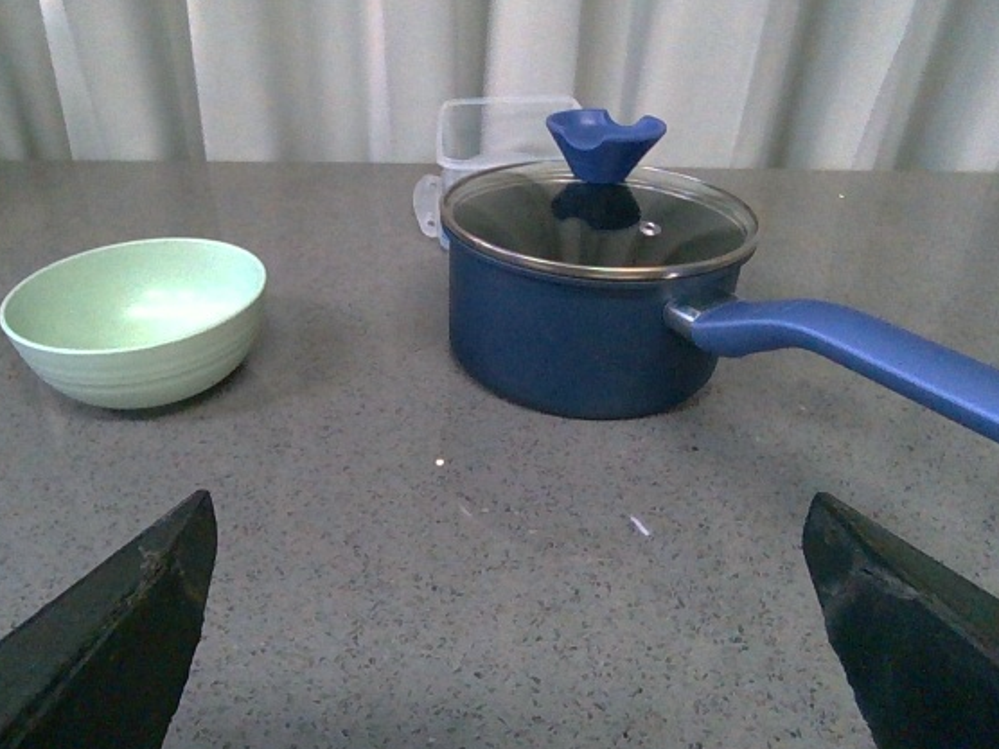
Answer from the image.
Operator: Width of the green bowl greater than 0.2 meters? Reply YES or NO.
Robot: NO.
